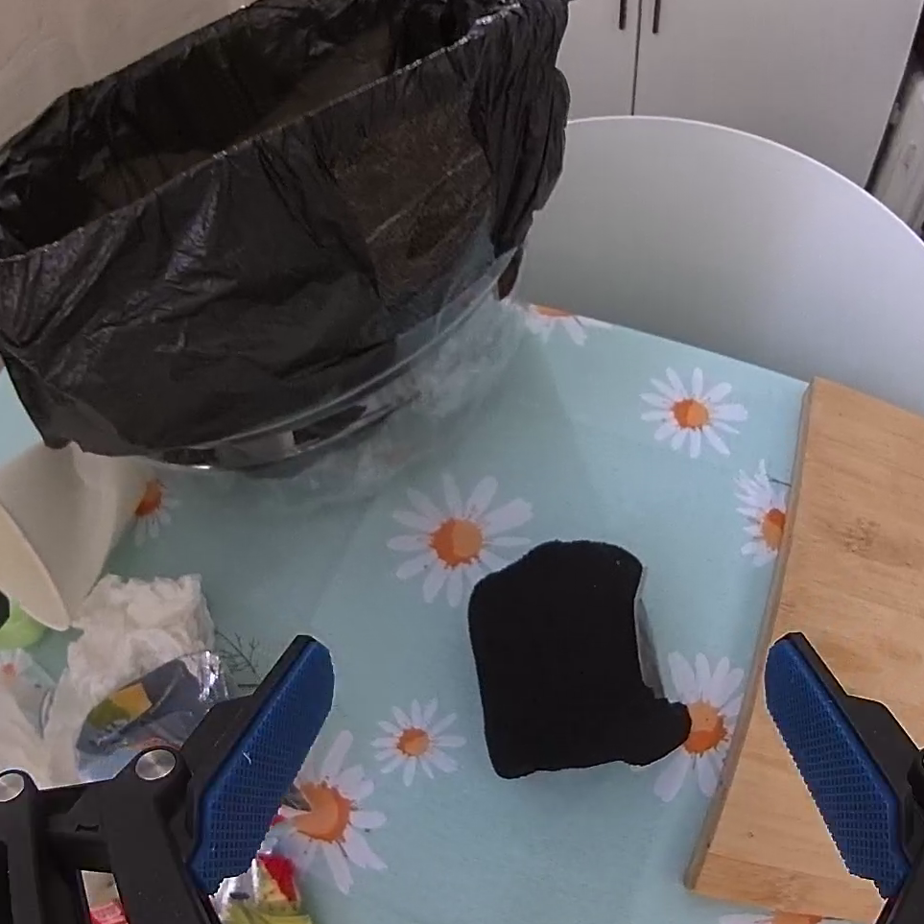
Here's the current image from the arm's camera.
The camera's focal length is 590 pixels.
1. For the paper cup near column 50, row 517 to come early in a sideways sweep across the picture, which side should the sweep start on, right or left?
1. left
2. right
1
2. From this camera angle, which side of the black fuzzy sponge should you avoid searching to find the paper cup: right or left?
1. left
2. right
2
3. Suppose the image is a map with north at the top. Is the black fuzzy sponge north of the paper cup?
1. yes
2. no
2
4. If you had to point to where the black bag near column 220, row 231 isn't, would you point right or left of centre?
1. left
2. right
2
